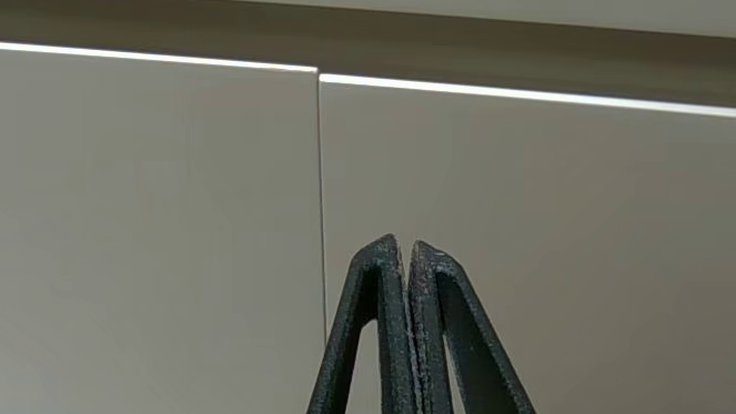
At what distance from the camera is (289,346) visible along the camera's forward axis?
371 millimetres

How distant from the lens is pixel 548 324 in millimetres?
336

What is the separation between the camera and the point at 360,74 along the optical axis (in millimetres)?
272

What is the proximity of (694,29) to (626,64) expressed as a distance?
0.084 feet

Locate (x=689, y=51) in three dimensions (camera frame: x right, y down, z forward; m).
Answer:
(0.109, -0.052, 0.255)

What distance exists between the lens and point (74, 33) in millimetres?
277

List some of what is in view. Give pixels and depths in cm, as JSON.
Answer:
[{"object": "cabinet doors", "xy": [79, 243], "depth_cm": 34.2}]

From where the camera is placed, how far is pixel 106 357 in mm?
399

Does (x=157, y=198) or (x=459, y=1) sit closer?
(x=459, y=1)

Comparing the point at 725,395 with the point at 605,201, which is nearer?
the point at 605,201

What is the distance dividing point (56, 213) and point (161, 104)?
8.9cm

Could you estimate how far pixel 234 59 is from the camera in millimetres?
274

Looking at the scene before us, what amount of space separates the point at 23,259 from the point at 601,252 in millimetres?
274

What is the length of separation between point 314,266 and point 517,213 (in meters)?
0.10

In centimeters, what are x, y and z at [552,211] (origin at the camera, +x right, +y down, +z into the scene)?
(7.4, 0.3, 29.4)

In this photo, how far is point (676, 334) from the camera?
1.084 feet

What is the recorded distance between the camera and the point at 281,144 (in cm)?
29.0
